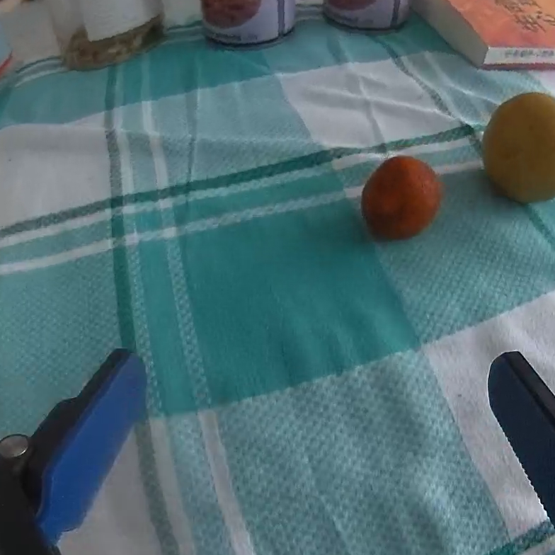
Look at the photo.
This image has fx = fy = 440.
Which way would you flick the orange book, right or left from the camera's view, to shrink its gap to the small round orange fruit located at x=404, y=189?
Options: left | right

left

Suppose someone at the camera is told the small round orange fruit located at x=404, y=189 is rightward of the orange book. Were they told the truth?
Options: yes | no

no

